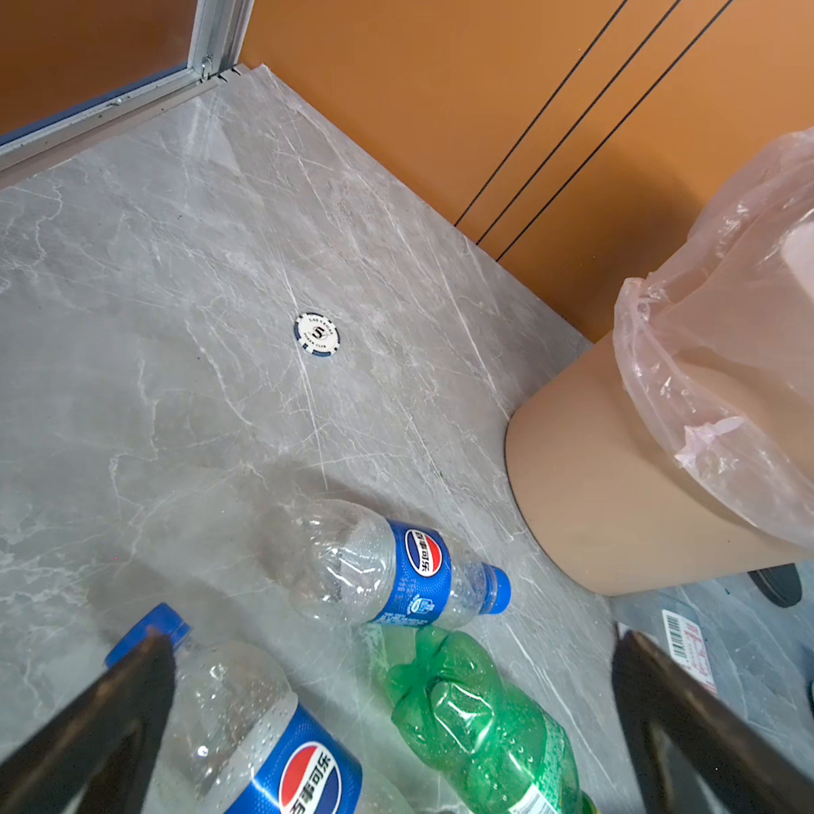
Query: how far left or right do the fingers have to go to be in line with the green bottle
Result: My estimate is 39 millimetres to the right.
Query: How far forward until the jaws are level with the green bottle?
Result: 70 millimetres.
